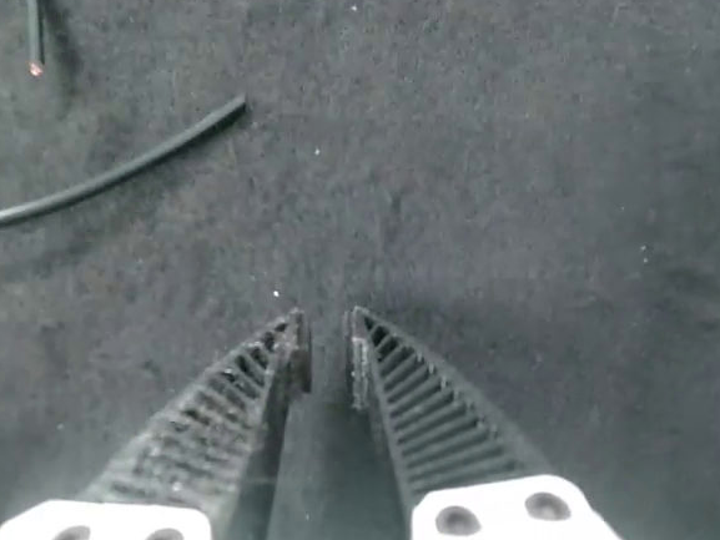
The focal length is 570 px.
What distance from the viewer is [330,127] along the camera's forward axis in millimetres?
143

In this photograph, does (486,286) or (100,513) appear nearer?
(100,513)

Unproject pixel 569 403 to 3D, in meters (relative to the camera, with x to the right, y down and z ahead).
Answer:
(0.050, 0.032, 0.136)

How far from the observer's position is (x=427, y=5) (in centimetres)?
14.9

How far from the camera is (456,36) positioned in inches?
5.79

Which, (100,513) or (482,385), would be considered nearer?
(100,513)

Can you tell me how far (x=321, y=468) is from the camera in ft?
0.433

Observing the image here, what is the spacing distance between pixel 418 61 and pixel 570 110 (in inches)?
1.61

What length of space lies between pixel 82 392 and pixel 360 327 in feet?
0.229

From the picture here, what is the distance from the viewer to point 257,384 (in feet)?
0.339

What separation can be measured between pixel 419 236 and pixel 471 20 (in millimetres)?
60

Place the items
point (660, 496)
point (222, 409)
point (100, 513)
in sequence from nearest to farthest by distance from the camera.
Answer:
point (100, 513), point (222, 409), point (660, 496)

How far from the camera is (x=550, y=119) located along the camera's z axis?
0.145m

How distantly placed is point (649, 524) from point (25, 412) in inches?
5.85

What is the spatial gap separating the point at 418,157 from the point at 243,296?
0.182ft

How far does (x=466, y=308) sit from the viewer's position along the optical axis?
13.8cm

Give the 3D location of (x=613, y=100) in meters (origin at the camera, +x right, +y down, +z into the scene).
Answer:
(0.065, -0.044, 0.146)

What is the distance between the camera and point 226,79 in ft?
0.478

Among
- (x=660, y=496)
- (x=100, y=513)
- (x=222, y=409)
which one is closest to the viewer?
(x=100, y=513)

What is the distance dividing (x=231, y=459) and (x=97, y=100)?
0.351ft

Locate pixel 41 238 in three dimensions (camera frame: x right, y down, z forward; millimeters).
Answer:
(-80, -8, 142)

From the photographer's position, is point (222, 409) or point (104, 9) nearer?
point (222, 409)

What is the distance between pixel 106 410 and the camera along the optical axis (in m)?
0.135
